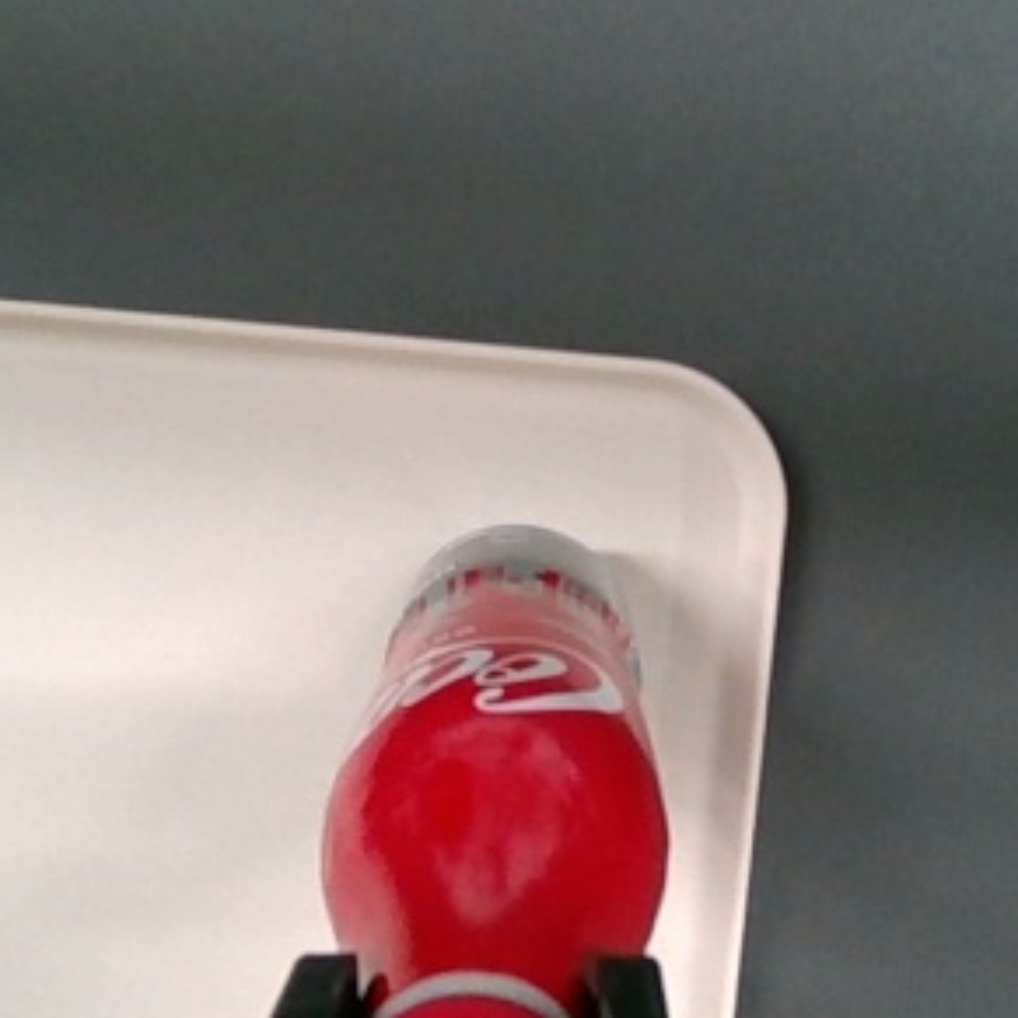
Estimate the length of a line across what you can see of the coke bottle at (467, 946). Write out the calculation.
True span ≈ 3.8 cm
Edge pixels: (341, 946), (645, 946)
Apparent span = 645 - 341 = 304 px
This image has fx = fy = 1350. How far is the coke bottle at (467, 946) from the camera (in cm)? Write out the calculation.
Depth = focal length * true span / apparent span = 1350 * 3.8 / 304 = 16.9 cm
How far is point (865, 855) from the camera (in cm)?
33.2
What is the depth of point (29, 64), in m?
0.335
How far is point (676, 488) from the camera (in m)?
0.328
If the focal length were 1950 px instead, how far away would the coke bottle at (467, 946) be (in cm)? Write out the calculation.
Depth = focal length * true span / apparent span = 1950 * 3.8 / 304 = 24.4 cm
